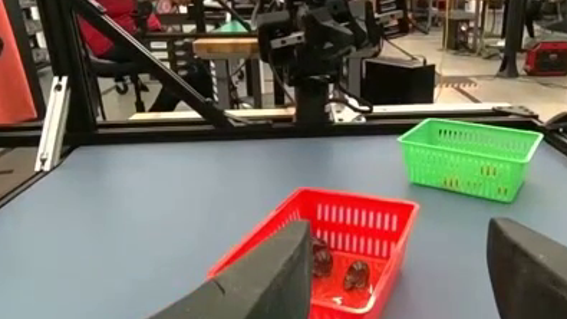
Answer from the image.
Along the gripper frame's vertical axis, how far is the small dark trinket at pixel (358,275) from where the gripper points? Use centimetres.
16.0 cm down

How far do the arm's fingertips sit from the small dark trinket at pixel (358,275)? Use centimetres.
28.2 cm

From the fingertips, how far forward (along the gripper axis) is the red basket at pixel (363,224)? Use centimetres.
27.6 cm

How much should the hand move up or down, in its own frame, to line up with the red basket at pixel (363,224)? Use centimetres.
13.7 cm down

